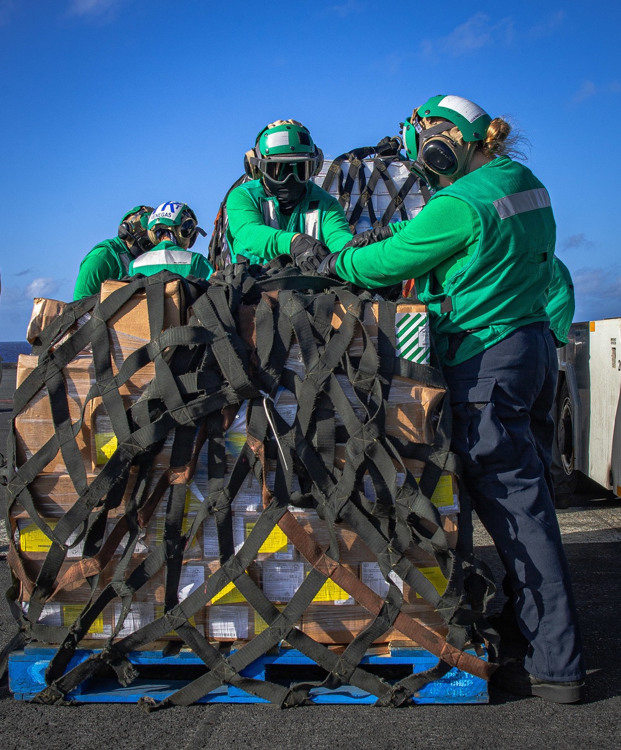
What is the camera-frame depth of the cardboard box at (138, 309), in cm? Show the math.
Edge pixels: (99, 297), (183, 297)
Real span across the view ≈ 36.1 cm
Span in the image = 183 - 99 = 84 px
Focal length ≈ 650 px
Depth = focal length · real span / span in the image = 650 · 36.1 / 84 = 279.3 cm
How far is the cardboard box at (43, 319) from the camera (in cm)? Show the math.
Edge pixels: (40, 297), (30, 344)
Real span across the view ≈ 21.6 cm
Span in the image = √((40 - 30)² + (344 - 297)²) = 48 px
Depth = focal length · real span / span in the image = 650 · 21.6 / 48 = 292.5 cm
